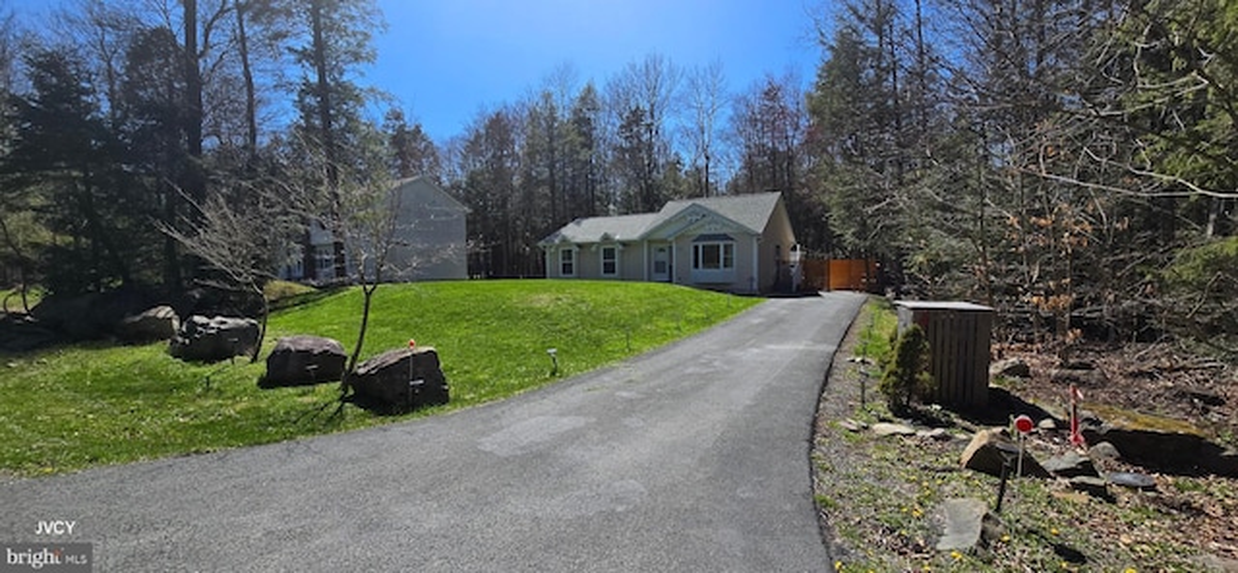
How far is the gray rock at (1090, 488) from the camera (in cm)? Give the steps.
Edges: (1068, 481), (1110, 494)
Actual size ≈ 39.8 cm
Size in the image = √((1110 - 1068)² + (494 - 481)²) = 44 px
Focal length ≈ 550 px
Distance = focal length × actual size / size in the image = 550 × 39.8 / 44 = 497.5 cm
